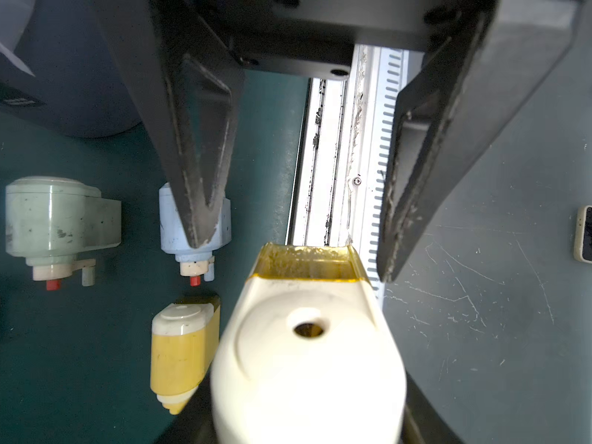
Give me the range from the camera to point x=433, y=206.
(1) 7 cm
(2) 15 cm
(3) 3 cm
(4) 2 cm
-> (1) 7 cm
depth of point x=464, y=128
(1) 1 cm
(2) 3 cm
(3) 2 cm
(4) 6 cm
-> (4) 6 cm
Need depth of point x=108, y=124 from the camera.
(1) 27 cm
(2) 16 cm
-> (1) 27 cm
